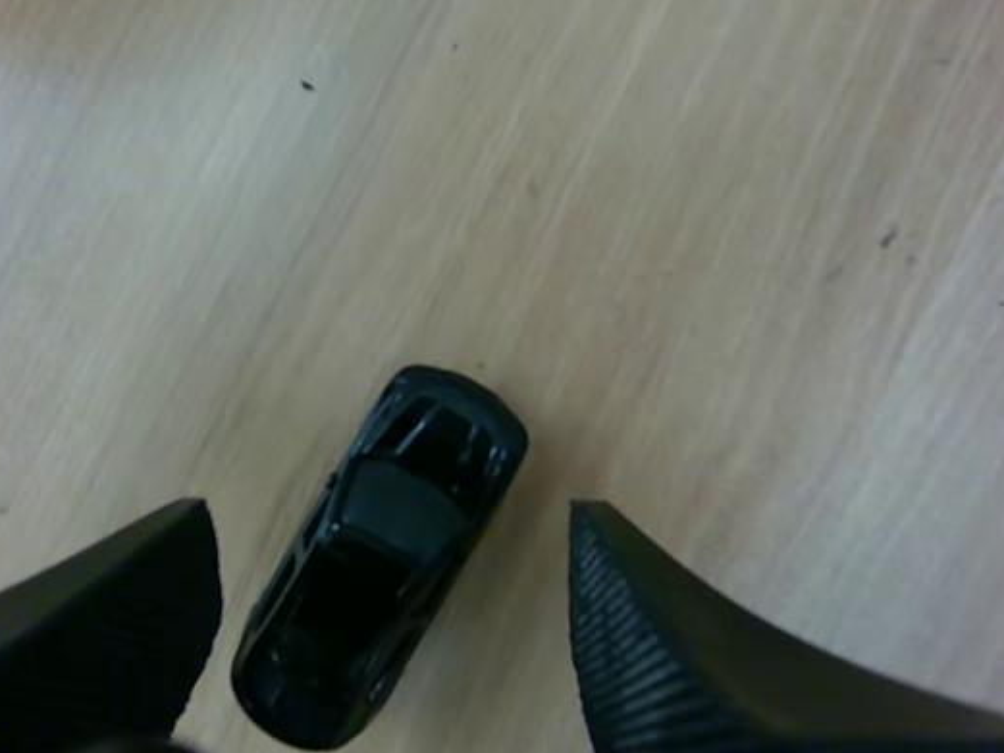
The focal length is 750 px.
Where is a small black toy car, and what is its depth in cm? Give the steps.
Location: (349, 601)
Opposite edges: (274, 734), (474, 384)
Apparent size = √((474 - 274)² + (734 - 384)²) = 403 px
Physical size ≈ 6.8 cm
Distance from the camera = focal length · physical size / apparent size = 750 · 6.8 / 403 = 12.7 cm
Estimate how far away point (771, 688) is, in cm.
6.4
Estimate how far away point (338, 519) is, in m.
0.126
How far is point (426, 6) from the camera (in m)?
0.145
